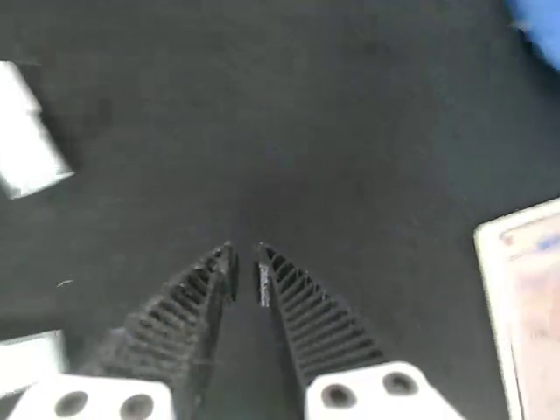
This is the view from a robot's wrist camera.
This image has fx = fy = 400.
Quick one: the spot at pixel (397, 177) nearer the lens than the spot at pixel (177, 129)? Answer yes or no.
no
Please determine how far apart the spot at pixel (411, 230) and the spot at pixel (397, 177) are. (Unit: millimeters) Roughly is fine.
It's about 28 millimeters.
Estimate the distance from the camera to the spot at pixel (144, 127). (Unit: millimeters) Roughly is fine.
I'd say 166 millimeters.
